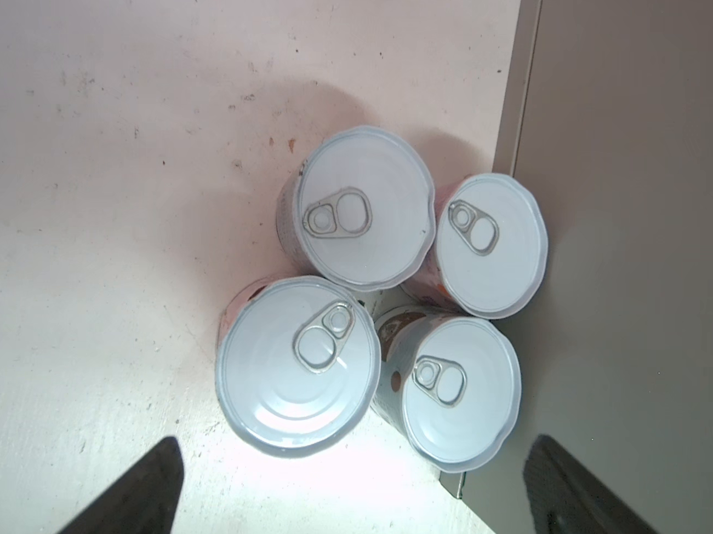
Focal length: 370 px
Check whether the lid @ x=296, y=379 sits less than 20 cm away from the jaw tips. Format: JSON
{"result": true}

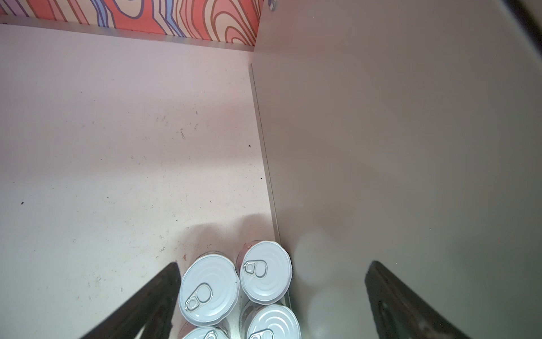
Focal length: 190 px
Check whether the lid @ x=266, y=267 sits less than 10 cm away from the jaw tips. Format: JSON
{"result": false}

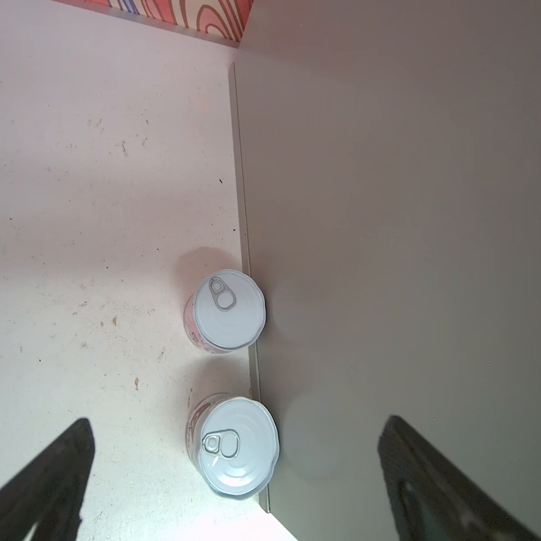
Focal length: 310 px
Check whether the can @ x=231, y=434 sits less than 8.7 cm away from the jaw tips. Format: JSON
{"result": false}

